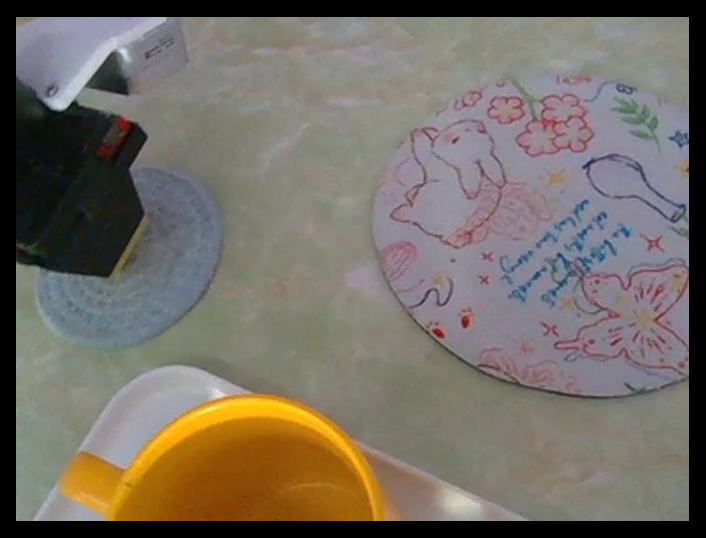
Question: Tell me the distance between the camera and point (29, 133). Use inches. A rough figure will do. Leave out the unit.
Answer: 10

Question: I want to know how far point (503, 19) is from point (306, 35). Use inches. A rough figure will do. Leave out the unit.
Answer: 5

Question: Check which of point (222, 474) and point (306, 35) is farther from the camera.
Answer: point (306, 35)

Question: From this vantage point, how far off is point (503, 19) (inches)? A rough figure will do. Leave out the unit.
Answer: 16

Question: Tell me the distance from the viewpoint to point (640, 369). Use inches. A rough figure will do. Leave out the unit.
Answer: 11

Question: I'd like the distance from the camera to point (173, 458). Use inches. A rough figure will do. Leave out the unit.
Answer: 8

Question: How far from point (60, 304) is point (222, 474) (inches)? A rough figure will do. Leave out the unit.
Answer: 6

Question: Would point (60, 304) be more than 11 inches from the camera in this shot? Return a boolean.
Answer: True

